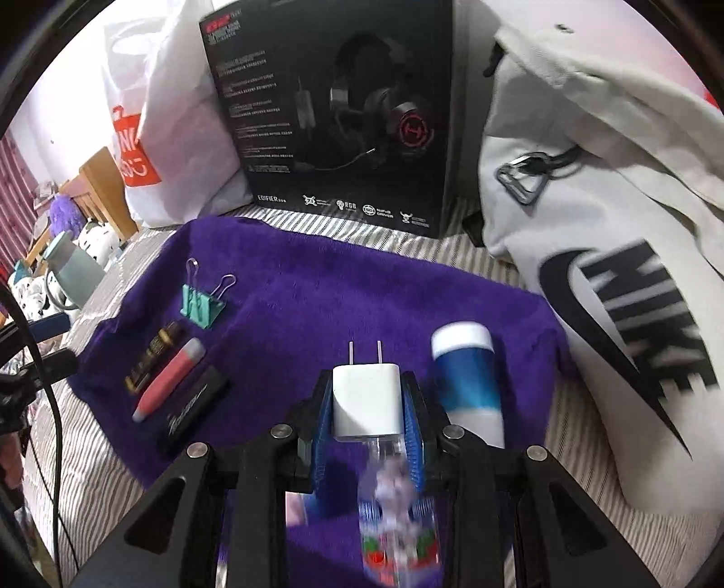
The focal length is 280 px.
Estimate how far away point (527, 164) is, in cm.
13.5
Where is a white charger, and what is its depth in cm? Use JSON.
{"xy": [365, 391], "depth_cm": 10.0}
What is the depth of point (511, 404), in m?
0.137
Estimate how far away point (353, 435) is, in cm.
9.3
